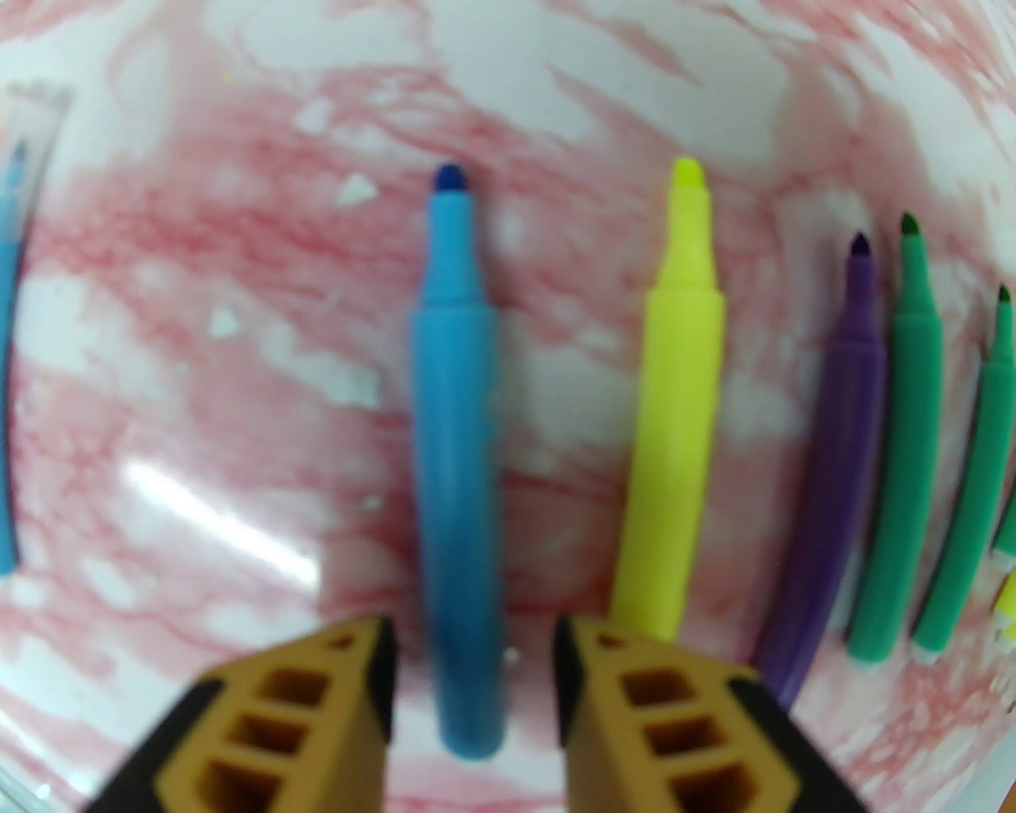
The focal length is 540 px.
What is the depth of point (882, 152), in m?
0.096
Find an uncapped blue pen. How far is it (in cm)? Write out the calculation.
Position in the image: (456, 445)
Edge pixels: (414, 463), (493, 461)
Span in the image = √((493 - 414)² + (463 - 461)²) = 79 px
Real span ≈ 1.3 cm
Depth = focal length × real span / span in the image = 540 × 1.3 / 79 = 8.9 cm
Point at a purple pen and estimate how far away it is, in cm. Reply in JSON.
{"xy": [845, 477], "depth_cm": 9.2}
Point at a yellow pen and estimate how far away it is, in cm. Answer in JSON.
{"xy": [675, 445], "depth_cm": 8.7}
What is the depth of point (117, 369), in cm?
9.6
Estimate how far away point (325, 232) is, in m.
0.095
